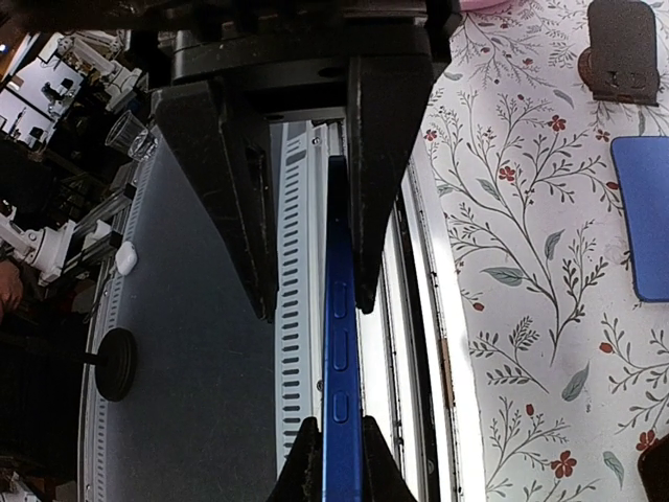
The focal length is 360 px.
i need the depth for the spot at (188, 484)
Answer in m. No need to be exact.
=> 0.31 m.
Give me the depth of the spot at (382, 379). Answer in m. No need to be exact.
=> 0.27 m.
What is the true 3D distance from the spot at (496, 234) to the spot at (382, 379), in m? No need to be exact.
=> 0.15 m.
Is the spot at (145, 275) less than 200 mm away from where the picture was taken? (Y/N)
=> N.
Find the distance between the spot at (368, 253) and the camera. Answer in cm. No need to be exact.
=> 10 cm.
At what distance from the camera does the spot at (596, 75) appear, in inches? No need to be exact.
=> 10 in.
